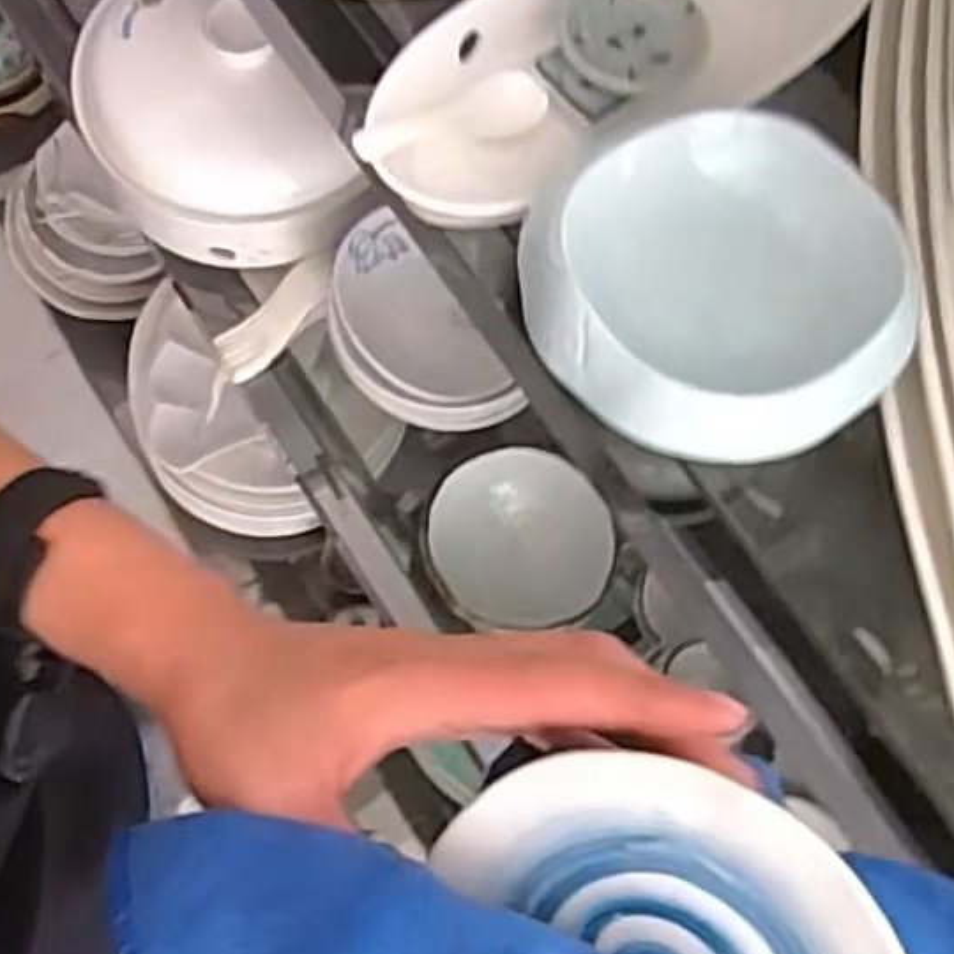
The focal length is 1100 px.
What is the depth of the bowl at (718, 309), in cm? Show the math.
Edge pixels: (519, 286), (918, 286)
Physical size ≈ 19.6 cm
Size in pixels = 918 - 519 = 399 px
Depth = focal length * physical size / size in pixels = 1100 * 19.6 / 399 = 54.0 cm
